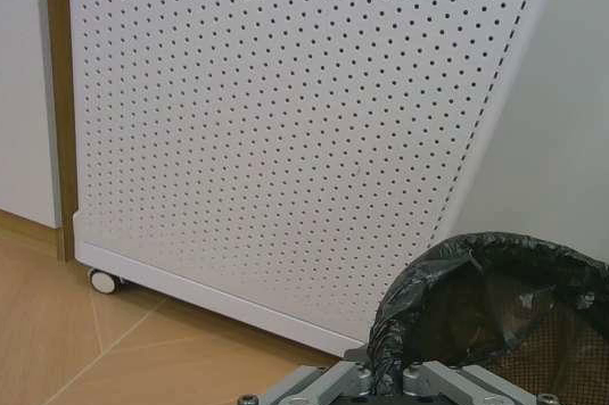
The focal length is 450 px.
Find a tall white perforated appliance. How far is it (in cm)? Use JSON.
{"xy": [282, 131], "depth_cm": 56.0}
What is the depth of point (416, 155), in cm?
54.2
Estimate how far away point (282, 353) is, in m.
0.754
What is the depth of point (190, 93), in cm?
56.3
